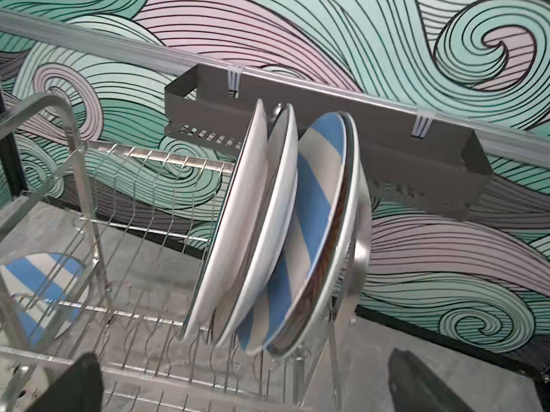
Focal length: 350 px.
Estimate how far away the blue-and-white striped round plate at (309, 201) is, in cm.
24.3
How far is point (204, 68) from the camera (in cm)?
53.9
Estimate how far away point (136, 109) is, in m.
0.670
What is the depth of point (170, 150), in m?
0.698
